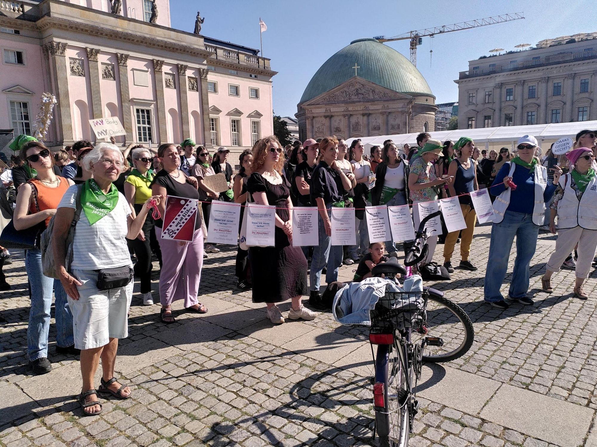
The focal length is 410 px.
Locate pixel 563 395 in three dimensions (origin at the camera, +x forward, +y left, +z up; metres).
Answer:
(3.29, -2.11, -1.37)

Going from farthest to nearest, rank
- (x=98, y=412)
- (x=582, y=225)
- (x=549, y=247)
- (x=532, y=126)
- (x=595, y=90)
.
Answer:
(x=595, y=90) → (x=532, y=126) → (x=549, y=247) → (x=582, y=225) → (x=98, y=412)

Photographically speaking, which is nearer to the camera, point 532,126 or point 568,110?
point 532,126

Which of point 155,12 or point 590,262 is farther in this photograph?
point 155,12

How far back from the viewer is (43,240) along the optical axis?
3166 millimetres

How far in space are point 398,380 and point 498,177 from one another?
3816 mm

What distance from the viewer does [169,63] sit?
38531 mm

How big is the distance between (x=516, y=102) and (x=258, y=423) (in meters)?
88.8

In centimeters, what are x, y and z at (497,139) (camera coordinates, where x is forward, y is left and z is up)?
(2034, -977, 413)

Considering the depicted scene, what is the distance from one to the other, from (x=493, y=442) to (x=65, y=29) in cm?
3743

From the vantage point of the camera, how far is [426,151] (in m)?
6.61

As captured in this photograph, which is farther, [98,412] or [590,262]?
[590,262]

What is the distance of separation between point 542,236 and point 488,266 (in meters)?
6.20

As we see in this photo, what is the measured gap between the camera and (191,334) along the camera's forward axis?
4719mm

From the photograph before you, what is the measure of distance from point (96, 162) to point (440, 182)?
5.16m

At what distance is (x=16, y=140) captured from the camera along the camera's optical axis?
174 inches

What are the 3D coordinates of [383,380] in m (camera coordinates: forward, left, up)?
(2.34, -0.48, -0.89)

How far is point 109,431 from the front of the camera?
9.71 feet

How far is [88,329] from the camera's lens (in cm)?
300

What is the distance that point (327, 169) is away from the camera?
550 cm

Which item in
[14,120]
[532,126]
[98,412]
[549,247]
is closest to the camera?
[98,412]

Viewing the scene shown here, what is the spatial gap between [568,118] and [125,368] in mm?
87289

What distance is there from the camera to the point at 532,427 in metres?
2.89
